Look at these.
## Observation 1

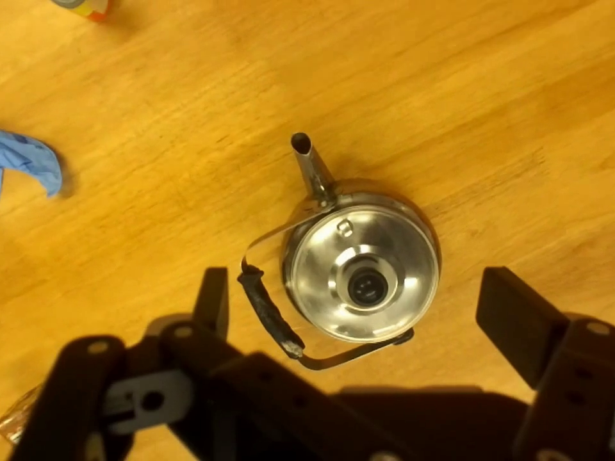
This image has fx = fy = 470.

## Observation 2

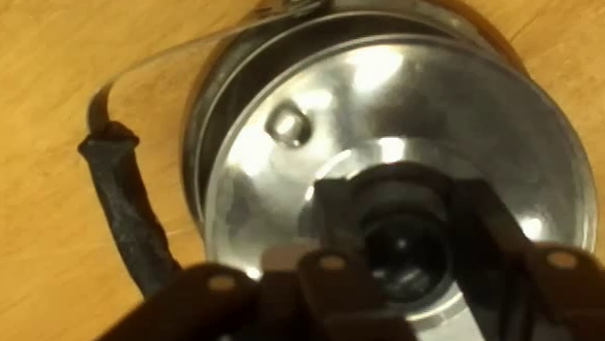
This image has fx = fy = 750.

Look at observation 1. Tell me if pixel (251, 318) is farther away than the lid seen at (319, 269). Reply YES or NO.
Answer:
YES
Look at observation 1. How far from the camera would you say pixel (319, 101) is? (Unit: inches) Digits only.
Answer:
14.0
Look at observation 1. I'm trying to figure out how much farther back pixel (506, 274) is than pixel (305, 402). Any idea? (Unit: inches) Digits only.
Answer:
2.9
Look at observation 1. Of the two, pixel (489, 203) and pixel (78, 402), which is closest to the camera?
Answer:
pixel (78, 402)
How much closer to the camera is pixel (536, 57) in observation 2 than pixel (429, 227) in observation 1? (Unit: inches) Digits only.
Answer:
1.9
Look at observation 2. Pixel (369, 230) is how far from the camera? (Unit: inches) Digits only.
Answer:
6.6
